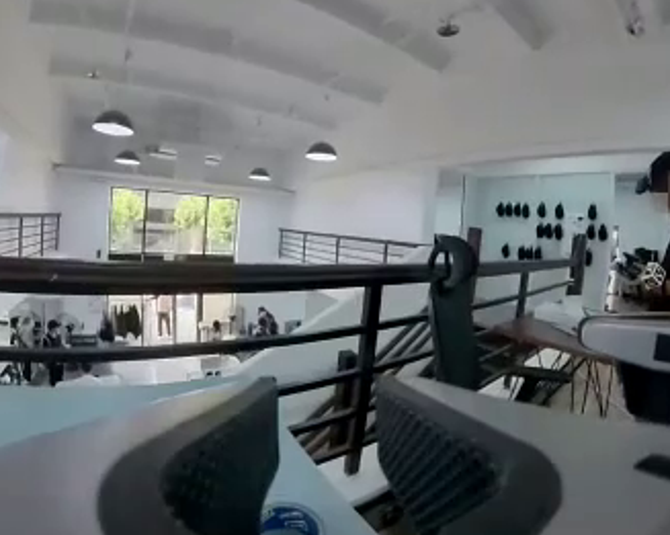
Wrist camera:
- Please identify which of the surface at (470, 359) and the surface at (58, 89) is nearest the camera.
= surface at (470, 359)
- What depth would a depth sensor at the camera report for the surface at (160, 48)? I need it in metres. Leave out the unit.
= 3.37
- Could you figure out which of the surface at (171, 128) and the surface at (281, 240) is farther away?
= surface at (281, 240)
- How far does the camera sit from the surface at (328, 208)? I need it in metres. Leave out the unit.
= 6.58
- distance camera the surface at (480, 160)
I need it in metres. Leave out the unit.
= 3.81
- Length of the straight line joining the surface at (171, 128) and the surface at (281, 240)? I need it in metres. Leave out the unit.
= 3.40
